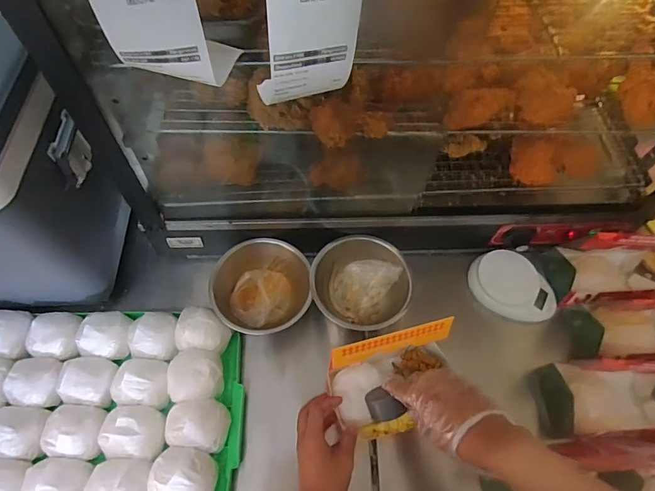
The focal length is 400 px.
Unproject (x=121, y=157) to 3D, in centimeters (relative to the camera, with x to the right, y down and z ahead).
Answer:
(-29.5, -12.6, 56.3)

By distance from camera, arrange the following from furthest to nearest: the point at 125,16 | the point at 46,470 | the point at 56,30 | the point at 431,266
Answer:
the point at 431,266, the point at 46,470, the point at 56,30, the point at 125,16

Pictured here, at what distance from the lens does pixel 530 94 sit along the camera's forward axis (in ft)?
1.813

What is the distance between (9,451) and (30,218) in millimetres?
344

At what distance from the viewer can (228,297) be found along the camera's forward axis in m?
0.714

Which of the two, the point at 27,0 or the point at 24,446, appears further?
the point at 24,446

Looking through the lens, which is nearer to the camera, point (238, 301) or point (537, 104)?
point (537, 104)

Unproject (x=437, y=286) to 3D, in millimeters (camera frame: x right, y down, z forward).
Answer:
(263, 100, 990)

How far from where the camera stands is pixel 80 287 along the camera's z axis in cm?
70.7

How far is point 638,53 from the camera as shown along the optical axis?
59.8cm

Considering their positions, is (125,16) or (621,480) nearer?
(125,16)

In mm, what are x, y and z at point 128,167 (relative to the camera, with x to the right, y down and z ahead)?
(-293, -114, 581)

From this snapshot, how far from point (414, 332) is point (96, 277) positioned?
56.6 cm

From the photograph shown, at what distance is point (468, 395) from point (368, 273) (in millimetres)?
279

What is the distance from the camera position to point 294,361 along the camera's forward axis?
0.771 m

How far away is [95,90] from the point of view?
0.458 meters

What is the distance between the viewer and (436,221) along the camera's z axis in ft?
2.450

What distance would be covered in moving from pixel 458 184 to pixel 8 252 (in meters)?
0.730

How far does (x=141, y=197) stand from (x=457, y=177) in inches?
22.02

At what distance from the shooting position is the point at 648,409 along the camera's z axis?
651mm

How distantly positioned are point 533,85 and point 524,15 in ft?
0.649

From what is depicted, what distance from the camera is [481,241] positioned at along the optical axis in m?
0.777

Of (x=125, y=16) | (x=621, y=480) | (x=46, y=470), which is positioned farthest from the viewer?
(x=621, y=480)
